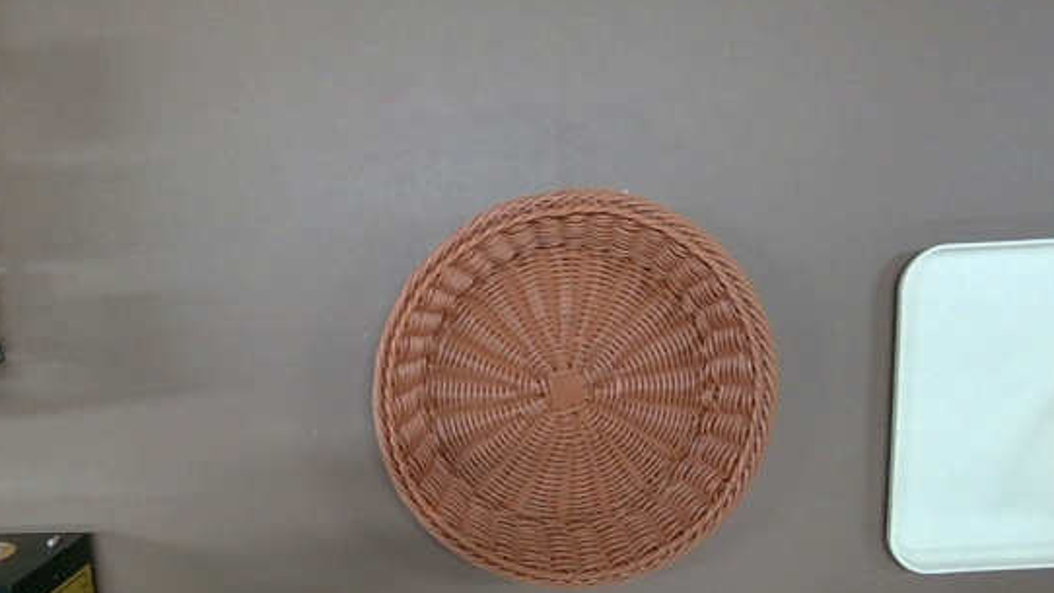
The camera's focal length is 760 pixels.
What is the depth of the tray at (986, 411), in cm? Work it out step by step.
Actual size: about 26.6 cm
Edges: (975, 244), (975, 570)
Size in pixels = 570 - 244 = 326 px
Depth = focal length * actual size / size in pixels = 760 * 26.6 / 326 = 62.0 cm
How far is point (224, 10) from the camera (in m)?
0.564
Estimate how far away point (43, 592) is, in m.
0.547
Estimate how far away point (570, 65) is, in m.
0.567
